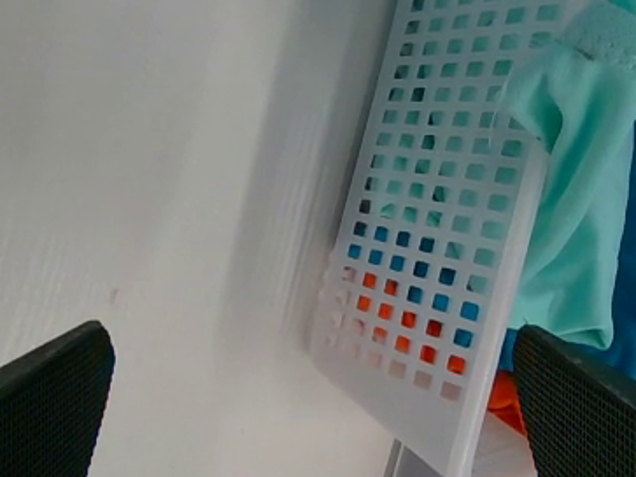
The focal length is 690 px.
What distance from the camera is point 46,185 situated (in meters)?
0.211

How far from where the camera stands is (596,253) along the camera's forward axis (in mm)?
328

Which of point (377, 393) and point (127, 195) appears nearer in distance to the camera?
point (127, 195)

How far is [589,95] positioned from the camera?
201mm

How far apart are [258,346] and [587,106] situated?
0.561 feet

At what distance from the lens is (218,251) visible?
0.275 metres

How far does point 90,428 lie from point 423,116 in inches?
7.96

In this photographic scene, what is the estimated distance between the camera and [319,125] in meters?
0.307

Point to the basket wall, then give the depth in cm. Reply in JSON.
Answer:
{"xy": [458, 183], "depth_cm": 26.9}

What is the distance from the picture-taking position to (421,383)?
0.268 meters

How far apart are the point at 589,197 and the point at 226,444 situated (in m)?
0.184

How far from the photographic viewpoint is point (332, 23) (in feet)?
0.988

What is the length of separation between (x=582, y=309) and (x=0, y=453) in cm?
28.3

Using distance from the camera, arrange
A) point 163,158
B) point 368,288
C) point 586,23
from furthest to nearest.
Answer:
point 368,288 > point 163,158 > point 586,23

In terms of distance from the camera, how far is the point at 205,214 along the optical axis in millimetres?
266

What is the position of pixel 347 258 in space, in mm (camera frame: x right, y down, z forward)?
(14, 9, 311)

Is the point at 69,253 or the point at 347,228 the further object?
the point at 347,228

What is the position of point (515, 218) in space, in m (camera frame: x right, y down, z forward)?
(0.068, -0.007, 0.236)
